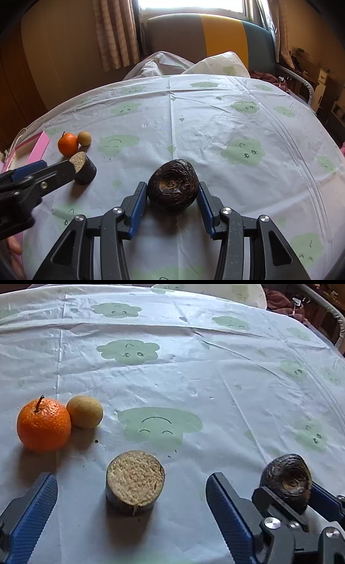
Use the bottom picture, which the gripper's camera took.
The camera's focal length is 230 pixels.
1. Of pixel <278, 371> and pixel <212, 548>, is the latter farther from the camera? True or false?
false
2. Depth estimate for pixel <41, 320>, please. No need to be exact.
23 centimeters
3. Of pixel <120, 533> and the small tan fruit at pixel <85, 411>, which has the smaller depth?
pixel <120, 533>
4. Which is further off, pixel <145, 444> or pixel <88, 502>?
pixel <145, 444>
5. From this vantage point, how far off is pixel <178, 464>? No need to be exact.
17 centimeters
